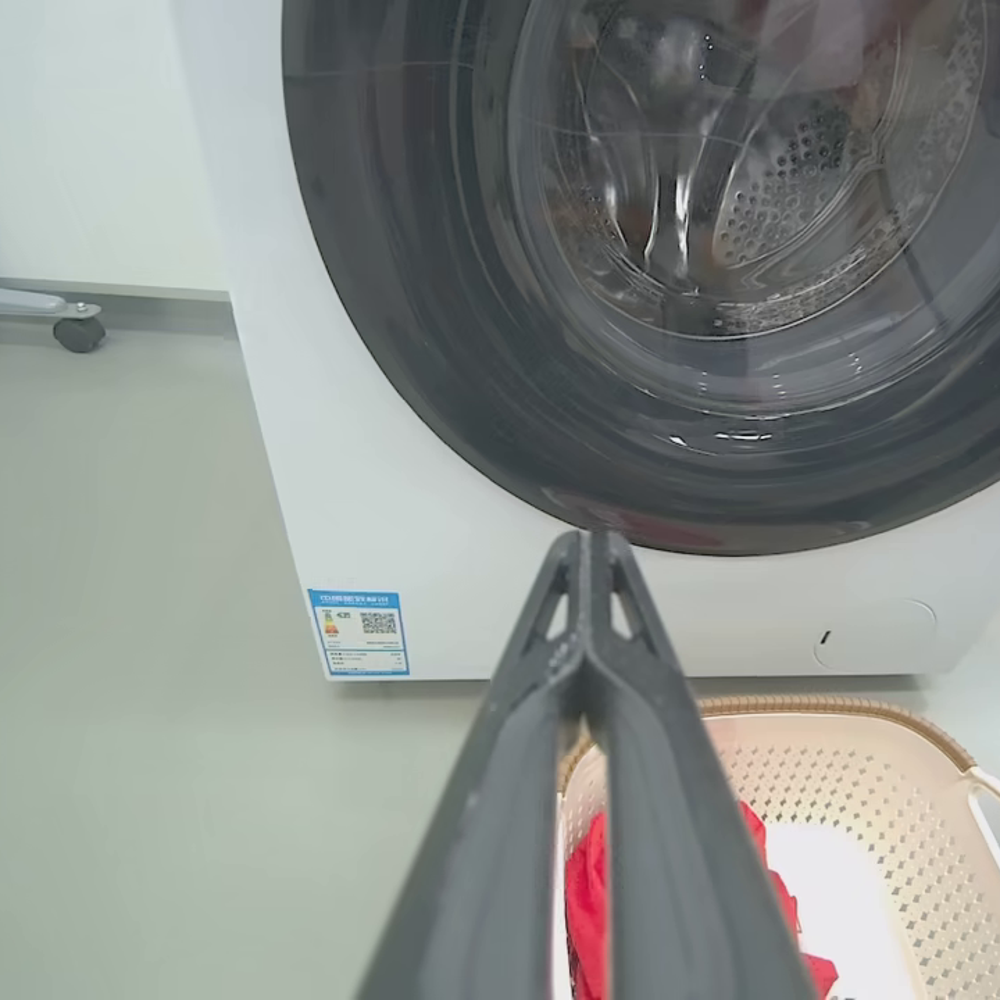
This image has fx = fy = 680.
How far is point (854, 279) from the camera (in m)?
0.441
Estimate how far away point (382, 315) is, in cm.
36.7
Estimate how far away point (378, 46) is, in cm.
28.7
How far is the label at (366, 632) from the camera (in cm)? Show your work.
Real size: about 7.2 cm
Edges: (317, 632), (403, 632)
Size in the image = 403 - 317 = 86 px
Depth = focal length * real size / size in the image = 680 * 7.2 / 86 = 56.9 cm
